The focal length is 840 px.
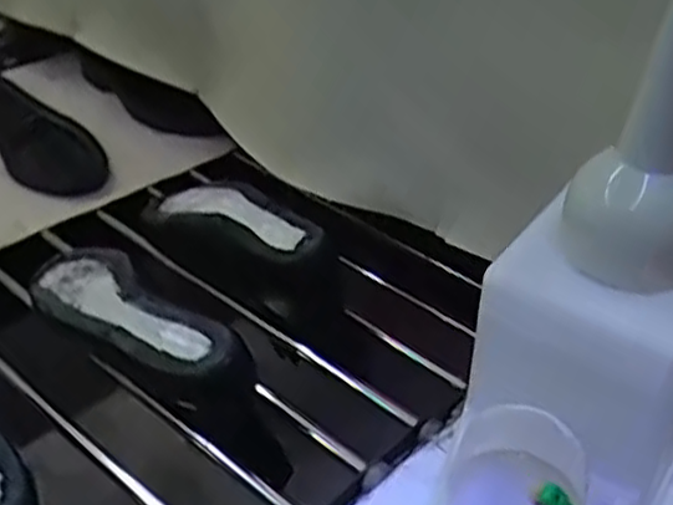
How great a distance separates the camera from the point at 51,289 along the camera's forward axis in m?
0.714

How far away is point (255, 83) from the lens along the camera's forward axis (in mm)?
799

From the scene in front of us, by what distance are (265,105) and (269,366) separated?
0.244 metres

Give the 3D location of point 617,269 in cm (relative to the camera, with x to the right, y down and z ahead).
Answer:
(16.8, 1.0, 48.3)

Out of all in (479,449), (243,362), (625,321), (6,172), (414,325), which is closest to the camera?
(625,321)

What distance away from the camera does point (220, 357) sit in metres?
0.606

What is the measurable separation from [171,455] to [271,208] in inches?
10.05

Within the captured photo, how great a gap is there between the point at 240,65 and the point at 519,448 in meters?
0.466

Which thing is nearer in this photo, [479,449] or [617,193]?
[617,193]

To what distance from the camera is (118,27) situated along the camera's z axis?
94.9 cm

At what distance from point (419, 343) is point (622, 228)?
11.68 inches

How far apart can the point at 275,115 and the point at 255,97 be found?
0.032 meters

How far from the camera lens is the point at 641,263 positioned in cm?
48.3

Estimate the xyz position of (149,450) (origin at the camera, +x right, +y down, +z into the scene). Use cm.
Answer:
(-17.2, 18.6, 82.3)

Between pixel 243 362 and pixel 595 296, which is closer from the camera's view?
pixel 595 296

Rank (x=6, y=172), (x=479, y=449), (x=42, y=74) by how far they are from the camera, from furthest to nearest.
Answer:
(x=42, y=74) > (x=6, y=172) > (x=479, y=449)

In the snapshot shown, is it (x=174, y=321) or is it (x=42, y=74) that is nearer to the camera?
(x=174, y=321)

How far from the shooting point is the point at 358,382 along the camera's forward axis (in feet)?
2.251

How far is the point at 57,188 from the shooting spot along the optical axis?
92.5 centimetres

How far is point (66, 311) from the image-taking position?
0.681m

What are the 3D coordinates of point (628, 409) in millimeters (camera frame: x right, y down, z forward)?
(183, 99, 509)

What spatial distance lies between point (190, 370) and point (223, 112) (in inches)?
13.35

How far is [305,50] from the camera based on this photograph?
0.715 meters
